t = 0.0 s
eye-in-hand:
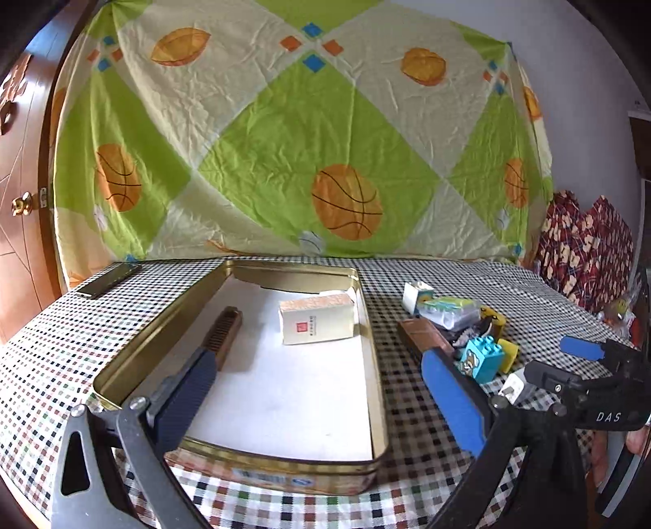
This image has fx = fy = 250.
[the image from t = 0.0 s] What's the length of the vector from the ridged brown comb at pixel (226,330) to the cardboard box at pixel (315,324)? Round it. Somewhere around 9 cm.
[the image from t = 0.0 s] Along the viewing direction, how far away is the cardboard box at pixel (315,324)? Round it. Its depth is about 25 cm.
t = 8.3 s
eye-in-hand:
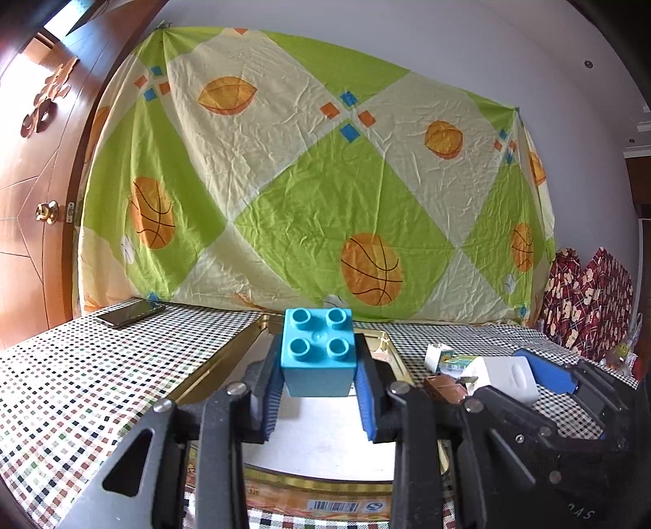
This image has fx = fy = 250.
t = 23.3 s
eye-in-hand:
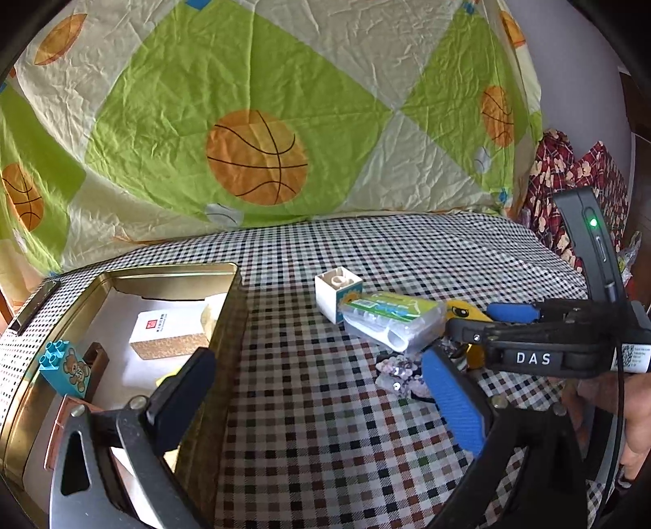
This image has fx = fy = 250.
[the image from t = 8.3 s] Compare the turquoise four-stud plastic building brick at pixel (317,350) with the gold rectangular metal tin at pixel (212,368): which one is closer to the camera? the turquoise four-stud plastic building brick
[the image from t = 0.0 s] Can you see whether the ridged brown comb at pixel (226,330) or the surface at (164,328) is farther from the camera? The more distant is the ridged brown comb at pixel (226,330).
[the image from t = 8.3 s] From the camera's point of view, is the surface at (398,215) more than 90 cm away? no
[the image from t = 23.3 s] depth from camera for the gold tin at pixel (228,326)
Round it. It's about 18 cm away.
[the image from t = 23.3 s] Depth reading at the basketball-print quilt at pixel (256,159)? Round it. That's 34 cm.
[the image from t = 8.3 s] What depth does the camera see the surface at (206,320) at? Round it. The surface at (206,320) sits about 46 cm away.
